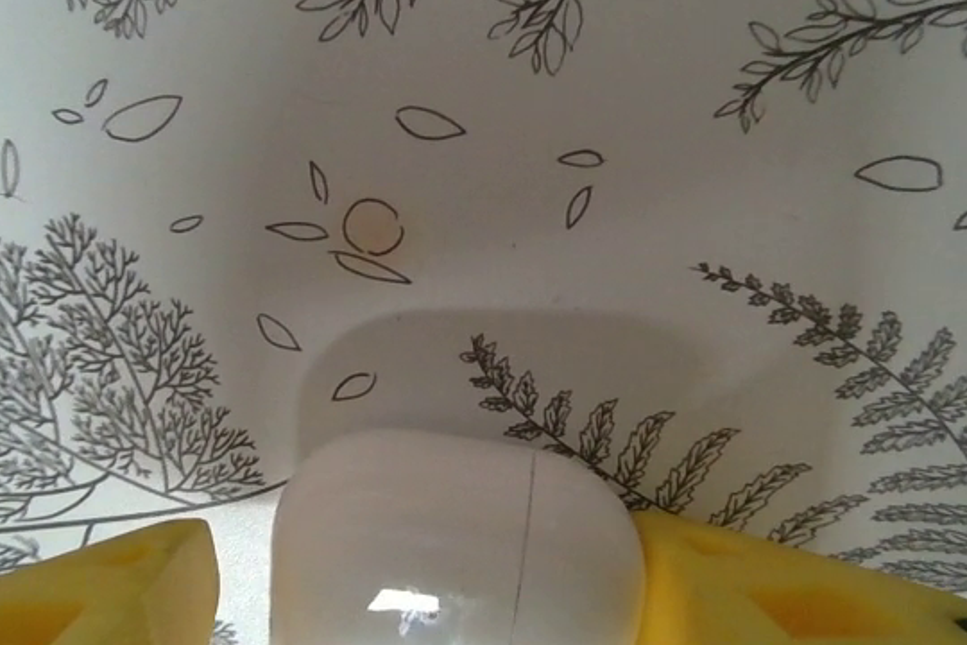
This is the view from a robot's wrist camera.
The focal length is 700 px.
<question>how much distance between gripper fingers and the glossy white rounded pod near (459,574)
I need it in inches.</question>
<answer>0.7 in</answer>
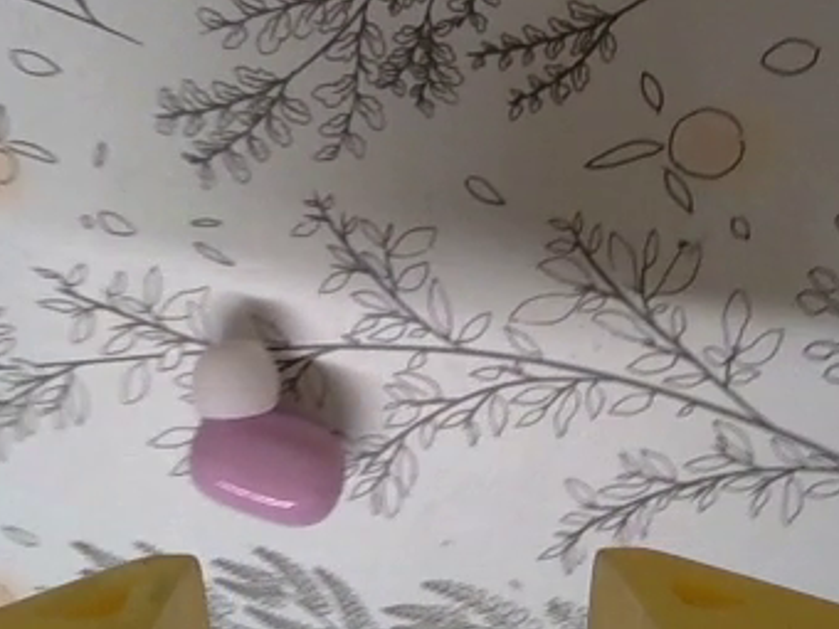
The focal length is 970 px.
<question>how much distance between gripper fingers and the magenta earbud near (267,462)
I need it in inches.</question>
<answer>1.4 in</answer>
